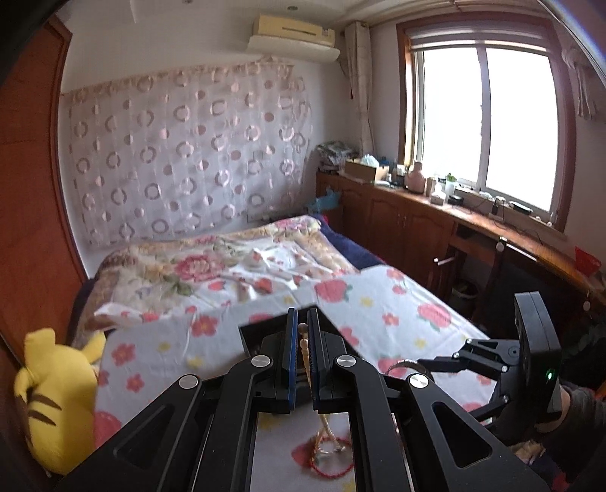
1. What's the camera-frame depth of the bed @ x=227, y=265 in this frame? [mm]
Somewhere near 1083 mm.
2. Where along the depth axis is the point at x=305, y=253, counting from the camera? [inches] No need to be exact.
Somewhere near 47 in.
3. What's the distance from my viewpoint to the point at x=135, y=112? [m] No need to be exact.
The depth is 1.24 m.
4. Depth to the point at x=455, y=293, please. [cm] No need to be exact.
Its depth is about 131 cm.
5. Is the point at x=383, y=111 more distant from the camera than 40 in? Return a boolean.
True
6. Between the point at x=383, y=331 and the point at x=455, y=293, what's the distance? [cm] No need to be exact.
About 129 cm.
